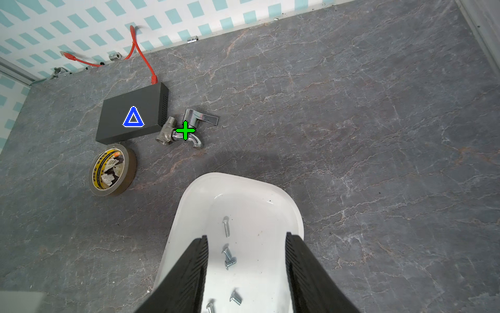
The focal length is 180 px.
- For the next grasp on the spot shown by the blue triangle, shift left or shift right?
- left
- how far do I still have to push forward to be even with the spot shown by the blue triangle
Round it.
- 12 inches
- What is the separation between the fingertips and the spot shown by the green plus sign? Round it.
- 11 inches
